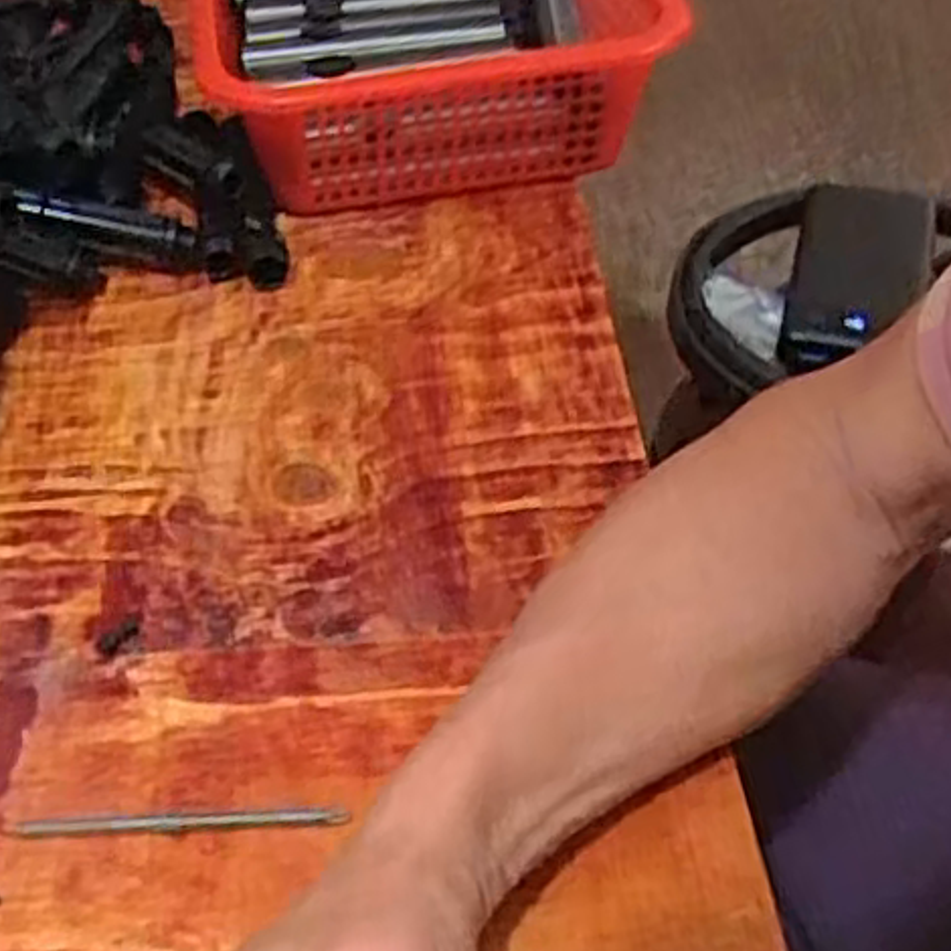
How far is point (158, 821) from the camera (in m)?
0.420
